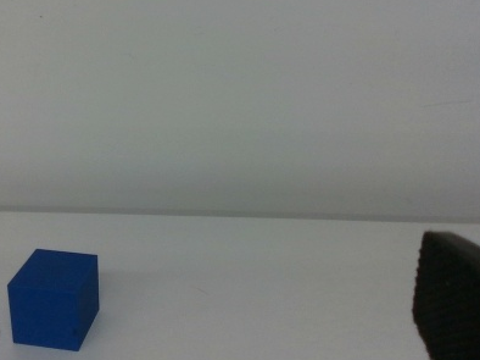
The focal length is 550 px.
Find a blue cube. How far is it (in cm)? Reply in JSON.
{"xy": [55, 283], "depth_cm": 40.7}
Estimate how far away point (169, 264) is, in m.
0.519
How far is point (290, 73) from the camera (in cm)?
59.5
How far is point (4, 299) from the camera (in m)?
0.462
